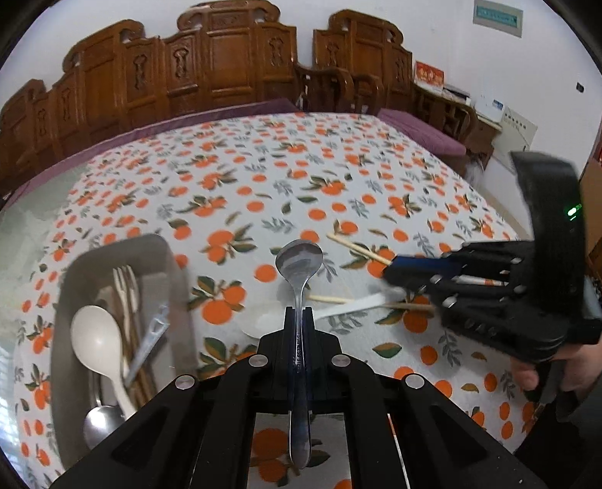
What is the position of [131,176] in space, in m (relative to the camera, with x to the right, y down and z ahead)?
(-0.310, -0.130, 0.341)

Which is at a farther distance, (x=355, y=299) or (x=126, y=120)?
(x=126, y=120)

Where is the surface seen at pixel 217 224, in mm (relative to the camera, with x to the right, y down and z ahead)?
(-98, -25, 266)

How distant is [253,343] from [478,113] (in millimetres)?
1823

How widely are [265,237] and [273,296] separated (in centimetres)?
7.5

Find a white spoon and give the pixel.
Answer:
[98,340]

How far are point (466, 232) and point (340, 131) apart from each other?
0.37m

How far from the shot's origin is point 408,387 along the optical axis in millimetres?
61

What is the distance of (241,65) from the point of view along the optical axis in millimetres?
909

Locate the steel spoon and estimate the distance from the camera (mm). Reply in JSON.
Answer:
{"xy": [299, 259], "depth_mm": 147}

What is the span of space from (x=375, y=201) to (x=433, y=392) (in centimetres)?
29.3

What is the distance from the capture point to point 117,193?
1.002ft

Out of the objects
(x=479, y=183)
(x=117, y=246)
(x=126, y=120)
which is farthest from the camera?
(x=479, y=183)

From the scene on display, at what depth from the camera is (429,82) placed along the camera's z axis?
47.00 inches

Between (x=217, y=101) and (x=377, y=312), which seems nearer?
(x=377, y=312)

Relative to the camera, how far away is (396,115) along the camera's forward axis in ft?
3.58

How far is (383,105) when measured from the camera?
1.24m

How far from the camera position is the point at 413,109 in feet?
4.13

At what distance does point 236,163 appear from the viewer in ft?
1.21
